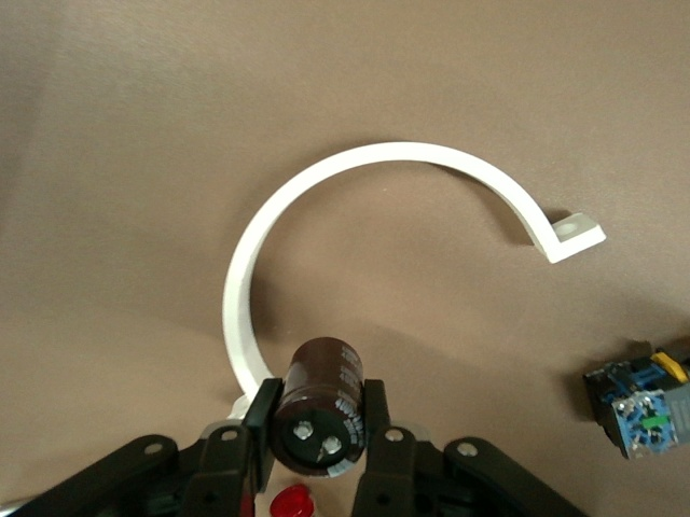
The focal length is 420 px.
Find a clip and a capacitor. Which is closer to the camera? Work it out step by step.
Clip: at (248, 280), depth ≈ 19.2 cm
Capacitor: at (320, 404), depth ≈ 12.4 cm
Comparison: 12.4 < 19.2
Closer: capacitor
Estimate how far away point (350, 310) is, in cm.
20.8
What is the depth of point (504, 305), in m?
0.206
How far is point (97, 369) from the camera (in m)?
0.220
